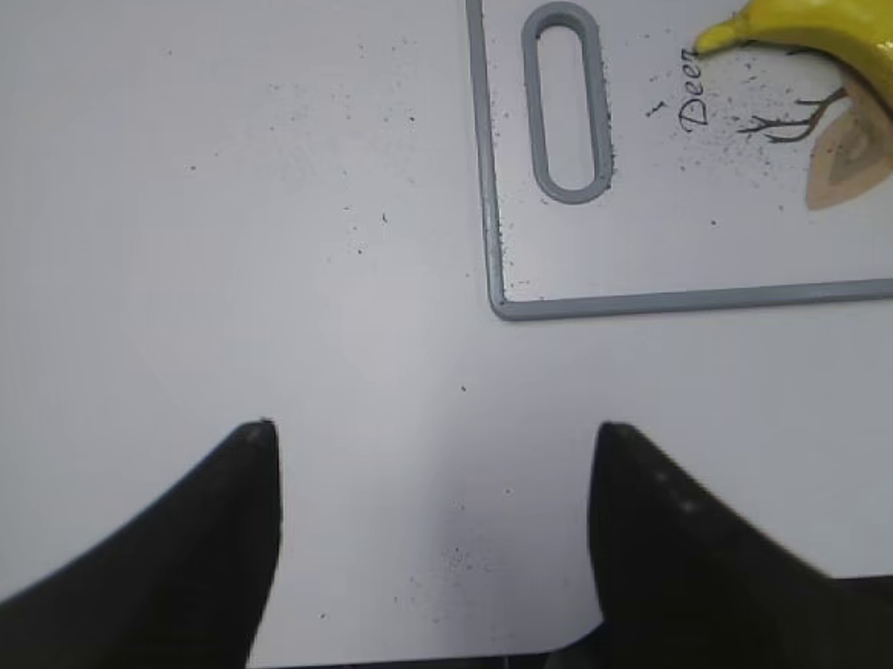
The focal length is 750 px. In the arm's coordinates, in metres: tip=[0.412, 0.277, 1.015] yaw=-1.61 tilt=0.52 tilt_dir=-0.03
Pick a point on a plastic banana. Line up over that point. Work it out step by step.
Plastic banana: at (843, 16)
Spot straight below the gripper: (428, 427)
Gap right in the image ≈ 0.195 m
Gap up in the image ≈ 0.198 m
Image right, in the arm's axes = (cos(yaw), sin(yaw)) = (cos(-1.61), sin(-1.61)) = (-0.039, -0.999)
Image up, in the arm's axes = (-sin(yaw), cos(yaw)) = (0.999, -0.039)
Move = gap right · image right + gap up · image up = 0.195 · (-0.039, -0.999) + 0.198 · (0.999, -0.039) = (0.190, -0.203) m
Target = tip + move = (0.412, 0.277) + (0.190, -0.203) = (0.602, 0.074) m
Distance to move = √(0.190² + (-0.203)²) = 0.278 m
Lined up to begin with (within 0.02 m)? 0.278 ≥ 0.02, so no
